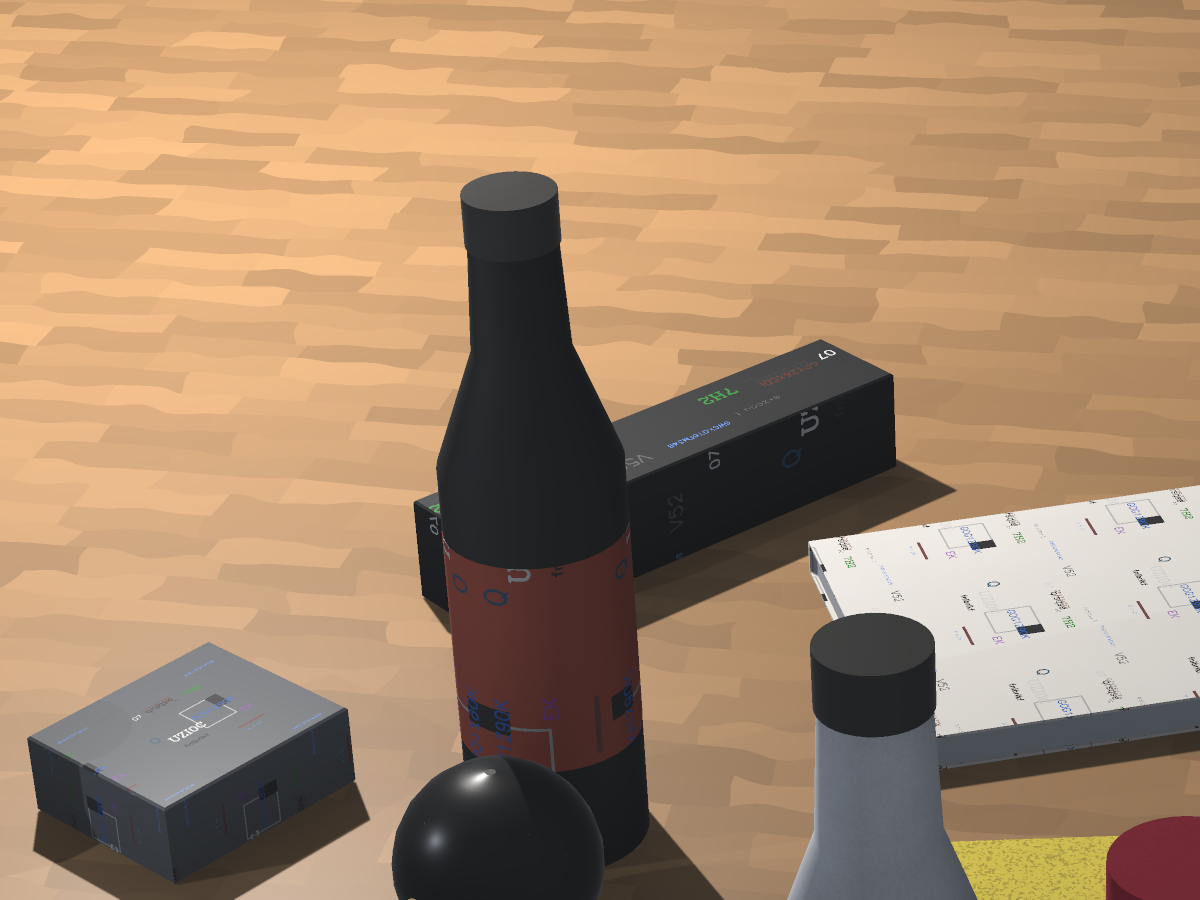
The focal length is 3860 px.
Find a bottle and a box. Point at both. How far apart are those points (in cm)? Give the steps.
Bottle: at (539, 524), depth ≈ 120.2 cm
Box: at (191, 760), depth ≈ 128.3 cm
Offset across the image ≈ 14.2 cm
Depth offset = 128.3 - 120.2 = 8.1 cm
Distance = √(offset across the image² + depth offset²) = √(14.2² + 8.1²) = 16.3 cm
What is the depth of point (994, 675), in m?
1.331
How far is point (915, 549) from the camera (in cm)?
141.3
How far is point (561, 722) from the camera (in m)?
1.235
